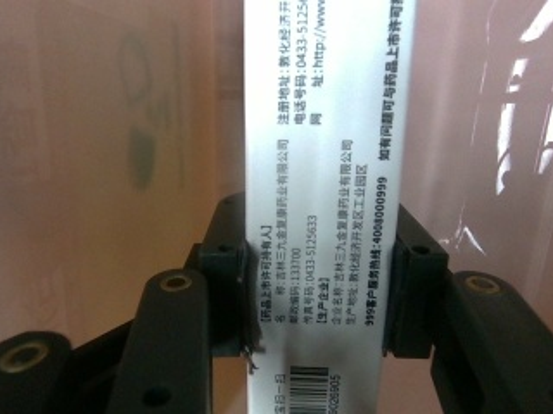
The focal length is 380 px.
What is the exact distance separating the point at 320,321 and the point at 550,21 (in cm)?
13.8

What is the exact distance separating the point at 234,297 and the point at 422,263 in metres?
0.039

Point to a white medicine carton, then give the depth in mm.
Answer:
[318,130], 73 mm

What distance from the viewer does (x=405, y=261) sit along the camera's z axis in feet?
0.253

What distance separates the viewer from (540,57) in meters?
0.139

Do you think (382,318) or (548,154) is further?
(548,154)

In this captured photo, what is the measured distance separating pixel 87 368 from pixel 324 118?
6.2cm

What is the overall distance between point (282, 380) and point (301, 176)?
0.047m

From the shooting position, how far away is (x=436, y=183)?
15.7cm

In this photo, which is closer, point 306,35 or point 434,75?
point 306,35

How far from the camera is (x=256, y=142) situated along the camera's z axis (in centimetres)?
7.4

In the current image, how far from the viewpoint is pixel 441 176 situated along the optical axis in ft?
0.512

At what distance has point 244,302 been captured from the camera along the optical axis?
0.079 metres

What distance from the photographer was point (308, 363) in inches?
3.34

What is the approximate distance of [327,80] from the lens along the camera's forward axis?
0.070m

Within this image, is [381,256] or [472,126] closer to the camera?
[381,256]

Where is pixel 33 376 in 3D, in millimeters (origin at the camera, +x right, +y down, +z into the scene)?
(-35, 24, 53)

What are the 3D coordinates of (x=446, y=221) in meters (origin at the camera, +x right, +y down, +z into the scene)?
(0.073, 0.006, 0.161)
